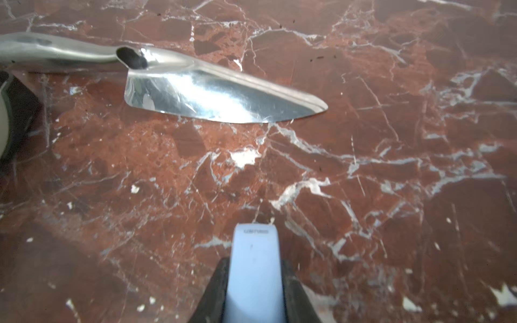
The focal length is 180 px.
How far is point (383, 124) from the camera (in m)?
0.14
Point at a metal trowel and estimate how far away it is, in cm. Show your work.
Location: (176, 84)
Edge pixels: (156, 110), (168, 50)
Size in the image = √((168 − 156)² + (110 − 50)²) = 61 px
Actual size ≈ 4.7 cm
Depth = focal length × actual size ÷ size in the image = 180 × 4.7 ÷ 61 = 13.9 cm
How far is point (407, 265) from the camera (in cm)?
10.1
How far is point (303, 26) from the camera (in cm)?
20.2
